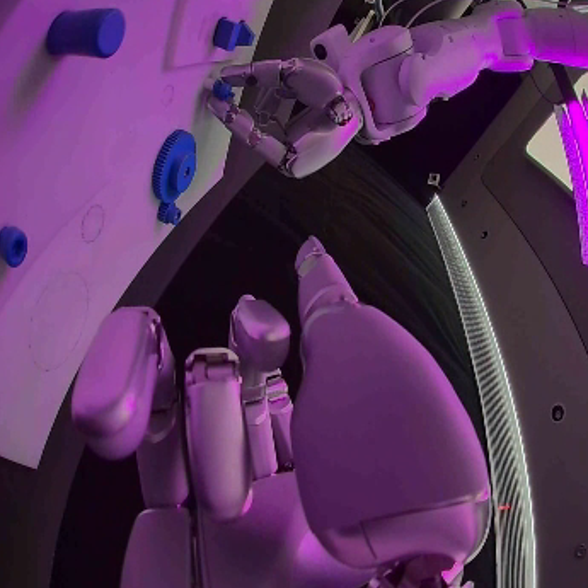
Input: Say which is nearer to the lens: the spot at (x=188, y=159) or the spot at (x=133, y=210).
Output: The spot at (x=133, y=210), by the look of it.
Input: Give me the depth of the spot at (x=183, y=161). No need to be exact.
Output: Roughly 173 millimeters from the viewpoint.
Input: Checking: how far is the spot at (x=172, y=157) from my camera right now? No need to be exact.
Output: About 166 millimeters from the camera.
Input: Guess how far the spot at (x=150, y=217) is from the lens. No need to be exact.
Output: I'd estimate 181 millimeters.
Input: How far into the scene is the spot at (x=154, y=188), counting from the camera? No need to be exact.
Output: Close to 169 millimeters.
Input: Kindly provide the distance between the spot at (x=183, y=161) and the spot at (x=188, y=159). No need to be exact.
Output: Approximately 9 millimeters.
Input: How far is the spot at (x=172, y=157) from the spot at (x=150, y=217)? No need to be exact.
Output: Somewhere around 46 millimeters.
